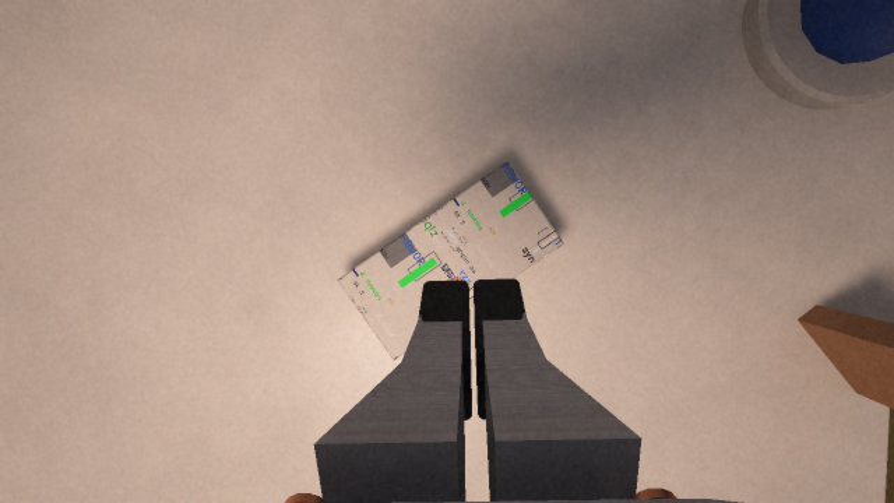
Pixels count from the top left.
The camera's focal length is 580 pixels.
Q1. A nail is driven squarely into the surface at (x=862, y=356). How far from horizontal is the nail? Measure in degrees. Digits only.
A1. 0

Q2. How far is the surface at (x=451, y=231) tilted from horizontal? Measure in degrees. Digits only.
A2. 0

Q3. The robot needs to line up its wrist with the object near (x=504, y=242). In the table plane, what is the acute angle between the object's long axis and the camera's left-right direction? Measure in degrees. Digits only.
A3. 35

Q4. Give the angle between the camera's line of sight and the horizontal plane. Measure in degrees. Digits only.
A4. 87

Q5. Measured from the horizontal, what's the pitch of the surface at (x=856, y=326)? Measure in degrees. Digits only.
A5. 90

